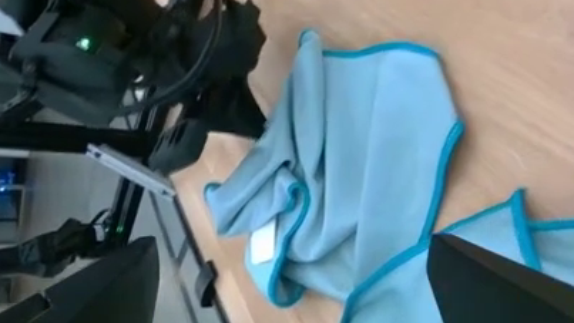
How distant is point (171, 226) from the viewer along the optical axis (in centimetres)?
66.9

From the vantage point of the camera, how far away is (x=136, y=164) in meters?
0.676

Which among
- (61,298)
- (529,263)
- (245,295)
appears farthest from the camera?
(245,295)

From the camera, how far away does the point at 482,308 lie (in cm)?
8.7

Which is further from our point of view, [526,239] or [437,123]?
[437,123]

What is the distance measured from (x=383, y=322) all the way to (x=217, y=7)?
0.849 ft

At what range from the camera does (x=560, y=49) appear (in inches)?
9.82

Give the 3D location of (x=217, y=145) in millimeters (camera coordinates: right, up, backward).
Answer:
(-86, 19, -560)

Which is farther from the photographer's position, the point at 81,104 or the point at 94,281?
the point at 81,104

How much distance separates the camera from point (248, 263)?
42.8 cm

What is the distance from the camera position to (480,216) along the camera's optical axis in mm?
272

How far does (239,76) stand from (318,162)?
9.9cm

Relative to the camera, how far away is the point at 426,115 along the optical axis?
0.994 feet

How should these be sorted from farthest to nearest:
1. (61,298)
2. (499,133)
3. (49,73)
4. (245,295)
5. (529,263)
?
(245,295) > (49,73) > (499,133) > (529,263) > (61,298)

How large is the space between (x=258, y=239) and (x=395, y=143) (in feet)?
0.536

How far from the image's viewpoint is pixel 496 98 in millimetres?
276

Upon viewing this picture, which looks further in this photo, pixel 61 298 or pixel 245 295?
pixel 245 295

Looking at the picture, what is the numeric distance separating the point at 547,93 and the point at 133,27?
10.70 inches

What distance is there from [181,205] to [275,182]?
287mm

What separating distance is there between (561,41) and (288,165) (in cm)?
21.0

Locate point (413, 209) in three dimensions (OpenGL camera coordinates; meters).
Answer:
(0.083, -0.032, -0.312)

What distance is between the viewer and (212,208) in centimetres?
42.8

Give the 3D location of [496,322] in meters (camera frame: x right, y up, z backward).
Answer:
(0.037, -0.029, -0.084)
